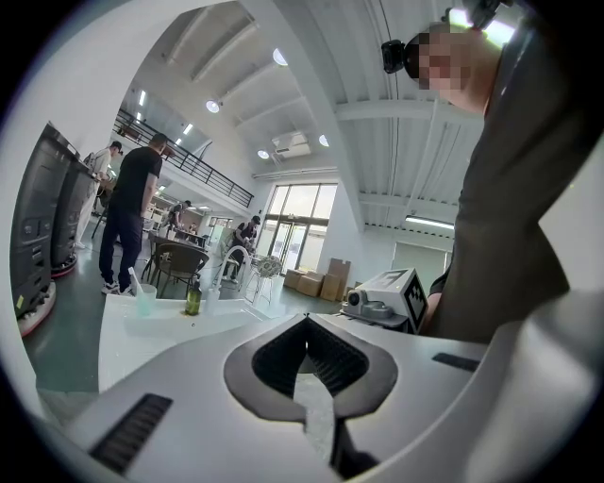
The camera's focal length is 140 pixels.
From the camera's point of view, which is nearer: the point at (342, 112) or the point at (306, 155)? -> The point at (342, 112)
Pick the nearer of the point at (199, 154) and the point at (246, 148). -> The point at (199, 154)
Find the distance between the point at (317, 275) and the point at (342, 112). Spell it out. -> Three hundred seventy-five centimetres
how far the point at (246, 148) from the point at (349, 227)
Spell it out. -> Five hundred seventy-four centimetres
